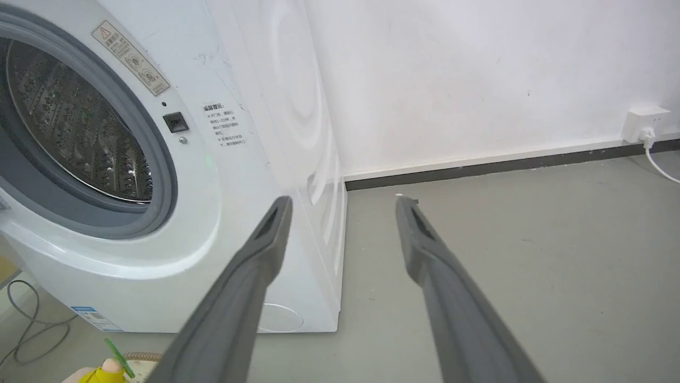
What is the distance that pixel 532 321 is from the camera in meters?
0.491

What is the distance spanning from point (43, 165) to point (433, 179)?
96.8 cm

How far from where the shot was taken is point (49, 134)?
0.537 meters

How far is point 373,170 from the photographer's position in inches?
35.41

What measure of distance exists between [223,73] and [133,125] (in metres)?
0.149

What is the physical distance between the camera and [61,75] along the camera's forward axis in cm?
55.7

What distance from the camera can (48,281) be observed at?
514 mm

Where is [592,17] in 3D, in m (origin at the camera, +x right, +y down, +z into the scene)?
(0.644, -0.433, 0.612)

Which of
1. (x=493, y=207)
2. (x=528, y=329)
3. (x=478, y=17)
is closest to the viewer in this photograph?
(x=528, y=329)

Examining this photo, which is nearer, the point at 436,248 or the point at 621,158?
the point at 436,248

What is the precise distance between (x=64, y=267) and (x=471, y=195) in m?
1.007

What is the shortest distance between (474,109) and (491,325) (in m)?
0.830

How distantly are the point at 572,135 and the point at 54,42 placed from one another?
115.9 centimetres

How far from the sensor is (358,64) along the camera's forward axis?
71.5 centimetres

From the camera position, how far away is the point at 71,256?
1.542ft

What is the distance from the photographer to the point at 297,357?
0.529 meters

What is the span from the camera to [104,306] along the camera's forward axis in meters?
0.551

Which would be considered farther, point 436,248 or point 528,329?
point 528,329

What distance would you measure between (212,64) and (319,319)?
46.0 cm

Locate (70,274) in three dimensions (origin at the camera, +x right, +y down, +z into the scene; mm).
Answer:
(-519, 166, 486)

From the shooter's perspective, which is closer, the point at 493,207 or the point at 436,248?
the point at 436,248

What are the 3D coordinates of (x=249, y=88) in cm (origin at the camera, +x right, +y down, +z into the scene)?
(-9.4, -10.7, 27.7)

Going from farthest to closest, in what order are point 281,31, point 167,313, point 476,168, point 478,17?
point 476,168 → point 478,17 → point 167,313 → point 281,31
